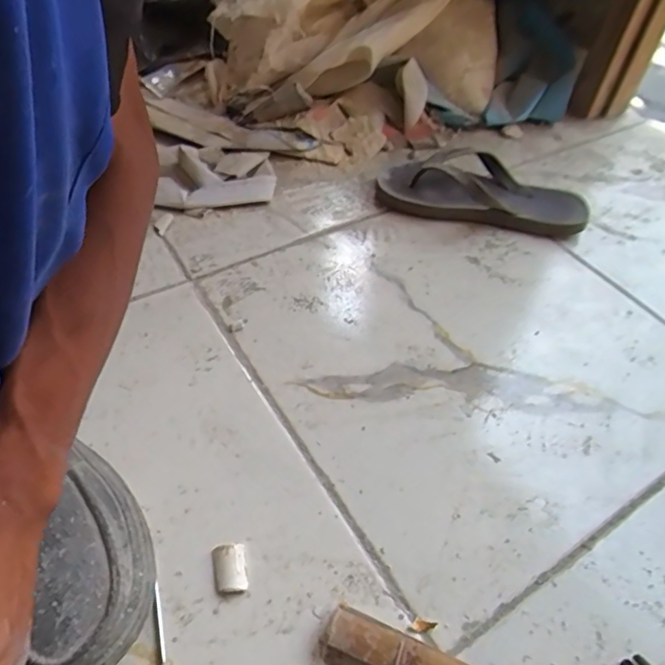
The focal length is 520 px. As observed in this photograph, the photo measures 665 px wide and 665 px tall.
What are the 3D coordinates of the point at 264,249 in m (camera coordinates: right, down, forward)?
(-0.076, -0.093, 0.583)

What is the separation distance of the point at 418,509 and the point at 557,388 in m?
0.18

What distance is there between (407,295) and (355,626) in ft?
1.04

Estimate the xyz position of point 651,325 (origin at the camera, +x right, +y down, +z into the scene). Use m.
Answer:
(0.324, -0.007, 0.525)

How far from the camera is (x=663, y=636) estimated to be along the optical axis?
34.1cm

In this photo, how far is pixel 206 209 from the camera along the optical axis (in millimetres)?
609

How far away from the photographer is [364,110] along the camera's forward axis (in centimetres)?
71.8

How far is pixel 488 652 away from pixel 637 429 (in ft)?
0.76

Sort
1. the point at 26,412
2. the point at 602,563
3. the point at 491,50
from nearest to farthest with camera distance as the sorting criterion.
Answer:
the point at 26,412, the point at 602,563, the point at 491,50

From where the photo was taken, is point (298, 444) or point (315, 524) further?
point (298, 444)

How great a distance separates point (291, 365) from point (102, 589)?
0.762 feet

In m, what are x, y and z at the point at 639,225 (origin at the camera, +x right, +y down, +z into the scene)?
(0.374, -0.130, 0.629)

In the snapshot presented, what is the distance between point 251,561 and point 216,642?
52 millimetres

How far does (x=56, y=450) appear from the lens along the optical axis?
0.972 ft

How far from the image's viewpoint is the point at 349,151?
69.9cm

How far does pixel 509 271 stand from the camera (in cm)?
57.3

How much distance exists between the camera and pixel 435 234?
0.60m

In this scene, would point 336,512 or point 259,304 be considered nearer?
point 336,512

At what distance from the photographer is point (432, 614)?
13.56 inches

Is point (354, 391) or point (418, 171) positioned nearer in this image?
point (354, 391)

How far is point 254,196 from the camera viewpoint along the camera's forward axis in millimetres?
625

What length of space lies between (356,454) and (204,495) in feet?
0.40

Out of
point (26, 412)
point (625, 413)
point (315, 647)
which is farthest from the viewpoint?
point (625, 413)
